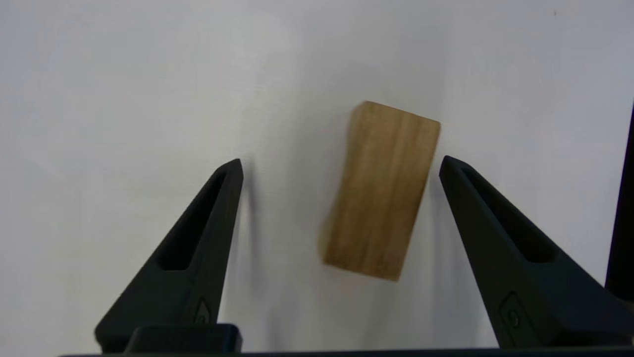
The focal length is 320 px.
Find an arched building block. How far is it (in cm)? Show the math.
Location: (381, 191)
Edges: (358, 273), (399, 109)
Size in pixels = sqrt((399 - 358)**2 + (273 - 109)**2) = 169 px
Actual size ~ 6.0 cm
Distance = focal length * actual size / size in pixels = 320 * 6.0 / 169 = 11.4 cm
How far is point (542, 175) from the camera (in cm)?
14.2
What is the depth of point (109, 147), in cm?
12.4
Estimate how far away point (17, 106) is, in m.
0.120
